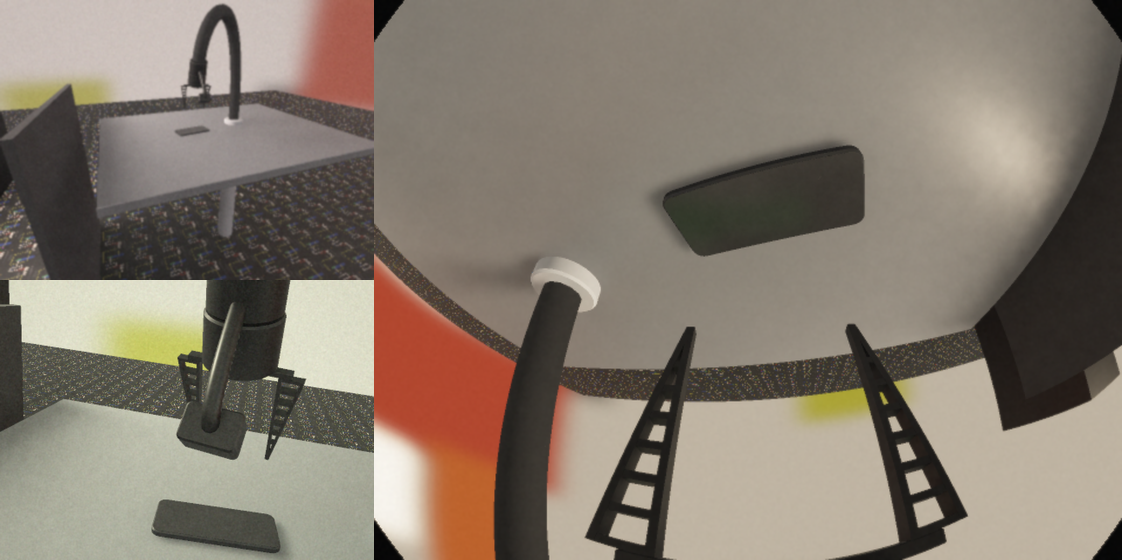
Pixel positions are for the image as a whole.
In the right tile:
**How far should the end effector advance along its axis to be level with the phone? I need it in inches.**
3.9

